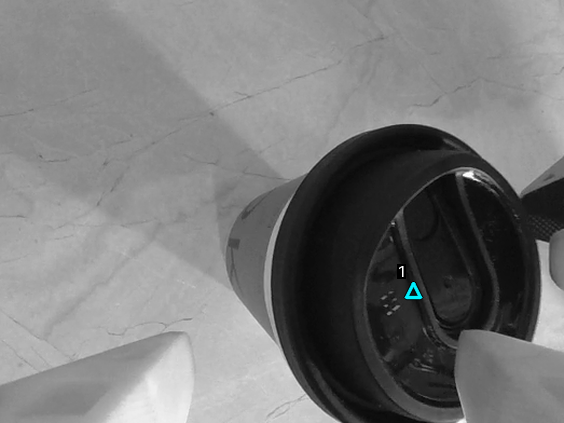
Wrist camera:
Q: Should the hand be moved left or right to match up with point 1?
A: right
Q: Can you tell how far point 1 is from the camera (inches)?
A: 4.1
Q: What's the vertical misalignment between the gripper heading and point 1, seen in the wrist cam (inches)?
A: up by 0.2
